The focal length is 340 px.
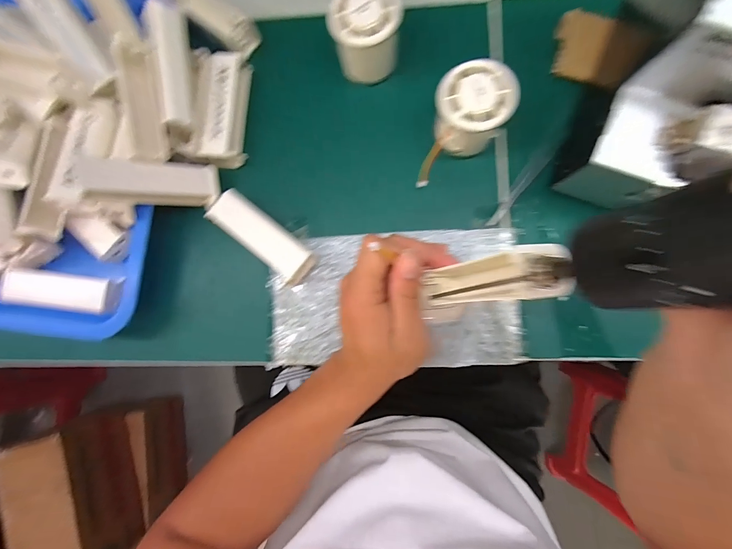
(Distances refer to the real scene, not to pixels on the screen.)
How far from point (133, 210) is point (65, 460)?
2.263ft

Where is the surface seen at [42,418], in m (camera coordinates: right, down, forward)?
(-1.004, 0.447, 1.062)

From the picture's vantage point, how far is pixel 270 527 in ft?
0.926

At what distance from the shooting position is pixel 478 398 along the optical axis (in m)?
0.618

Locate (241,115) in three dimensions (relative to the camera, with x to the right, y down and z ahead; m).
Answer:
(-0.123, -0.158, 0.339)

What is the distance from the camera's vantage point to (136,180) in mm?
290

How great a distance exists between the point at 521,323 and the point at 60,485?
0.907 m

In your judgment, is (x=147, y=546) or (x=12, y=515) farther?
(x=12, y=515)

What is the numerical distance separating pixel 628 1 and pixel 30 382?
1437 millimetres

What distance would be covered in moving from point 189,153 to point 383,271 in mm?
224

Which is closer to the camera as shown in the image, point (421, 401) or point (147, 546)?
point (147, 546)

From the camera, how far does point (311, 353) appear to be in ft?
1.061

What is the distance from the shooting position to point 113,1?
12.19 inches

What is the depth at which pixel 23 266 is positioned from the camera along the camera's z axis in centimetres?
32.6

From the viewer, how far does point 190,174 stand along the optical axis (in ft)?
1.034

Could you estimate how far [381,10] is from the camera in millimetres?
284

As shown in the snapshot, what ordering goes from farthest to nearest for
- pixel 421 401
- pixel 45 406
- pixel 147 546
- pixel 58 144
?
1. pixel 45 406
2. pixel 421 401
3. pixel 58 144
4. pixel 147 546

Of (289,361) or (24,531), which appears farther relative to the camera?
(24,531)

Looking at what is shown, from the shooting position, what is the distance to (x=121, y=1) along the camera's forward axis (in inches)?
12.32

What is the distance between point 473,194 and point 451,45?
15.3 centimetres

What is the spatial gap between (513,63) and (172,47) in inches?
12.28

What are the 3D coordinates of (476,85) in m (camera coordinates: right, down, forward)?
(0.087, -0.149, 0.270)

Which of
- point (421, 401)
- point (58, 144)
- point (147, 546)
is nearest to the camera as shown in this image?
point (147, 546)
